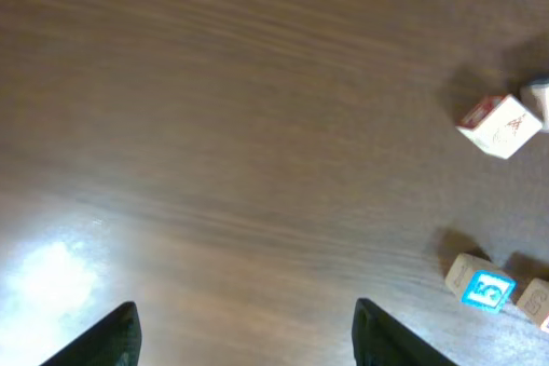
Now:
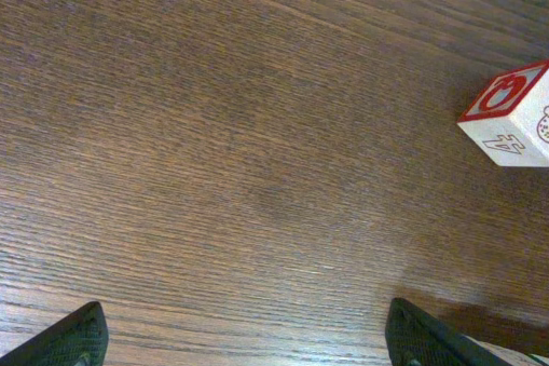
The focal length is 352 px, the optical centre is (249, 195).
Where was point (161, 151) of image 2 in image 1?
[279, 148]
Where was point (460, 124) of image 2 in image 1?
[457, 127]
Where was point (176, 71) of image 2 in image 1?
[287, 106]
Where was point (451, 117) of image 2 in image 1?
[451, 121]
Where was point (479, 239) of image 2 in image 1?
[470, 197]
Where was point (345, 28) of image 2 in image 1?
[385, 75]
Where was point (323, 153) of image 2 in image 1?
[368, 148]
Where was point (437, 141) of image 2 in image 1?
[443, 139]
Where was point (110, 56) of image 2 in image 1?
[254, 101]
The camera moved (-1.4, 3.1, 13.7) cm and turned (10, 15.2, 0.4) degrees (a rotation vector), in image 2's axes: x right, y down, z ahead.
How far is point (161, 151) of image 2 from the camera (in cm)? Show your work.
Same point in image 1: (279, 148)
Lens distortion: small
With the camera's turn undone = (279, 148) rotated by (-10, -15.2, -0.4) degrees = (185, 210)
Parallax in y = 210 − 151 = 59 px
Pixels from centre = 210 − 195 = 15 px
Depth = (focal length × move down − pixels from centre × move ahead) / parallax = (352 × 3.1 − 15 × 13.7) / 59 = (1091.2 − 205.5) / 59 = 885.7 / 59 = 15.0 cm
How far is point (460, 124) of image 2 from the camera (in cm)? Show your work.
Same point in image 1: (457, 127)
Lens distortion: small
With the camera's turn undone = (457, 127) rotated by (-10, -15.2, -0.4) degrees = (343, 192)
Parallax in x = 343 − 460 = -117 px
Pixels from centre = 343 − 249 = 94 px
Depth = (focal length × move right − pixels from centre × move ahead) / parallax = (352 × (-1.4) − 94 × 13.7) / (-117) = (-492.8 − 1287.8) / (-117) = -1780.6 / (-117) = 15.2 cm
